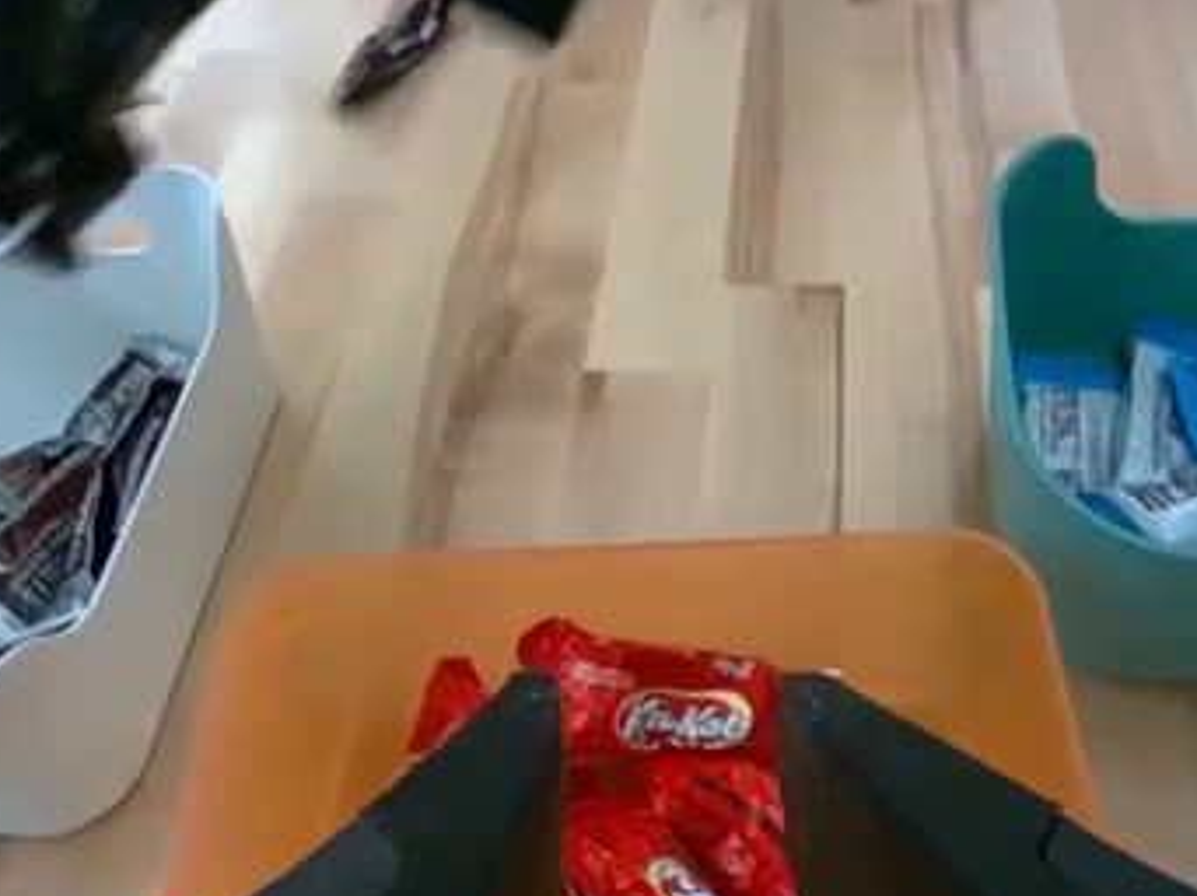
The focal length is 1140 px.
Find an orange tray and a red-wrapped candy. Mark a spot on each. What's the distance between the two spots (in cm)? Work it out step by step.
Orange tray: at (897, 610), depth ≈ 27.1 cm
Red-wrapped candy: at (656, 698), depth ≈ 27.6 cm
Offset in the image plane ≈ 6.1 cm
Depth offset = 27.6 − 27.1 = 0.5 cm
Straight-line distance = √(offset in the image plane² + depth offset²) = √(6.1² + 0.5²) = 6.1 cm
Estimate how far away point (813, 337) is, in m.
0.385
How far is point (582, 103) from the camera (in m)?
0.481
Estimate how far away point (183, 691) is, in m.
0.332
